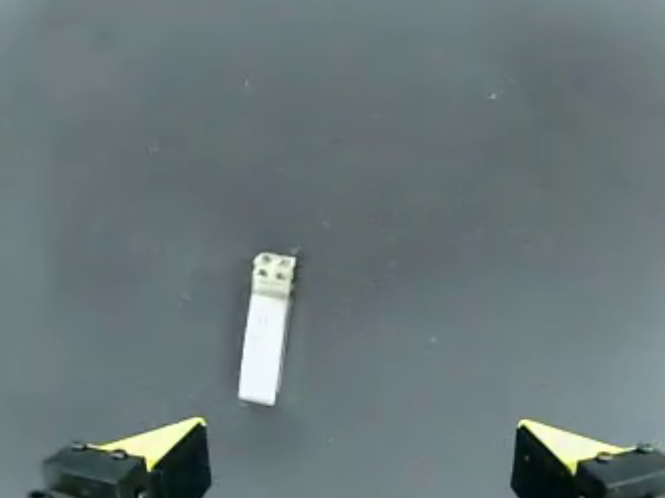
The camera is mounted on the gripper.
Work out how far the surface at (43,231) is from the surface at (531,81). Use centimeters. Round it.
23
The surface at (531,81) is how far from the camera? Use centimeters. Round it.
16
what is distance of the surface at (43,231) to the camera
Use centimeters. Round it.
16
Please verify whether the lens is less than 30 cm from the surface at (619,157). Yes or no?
Yes.
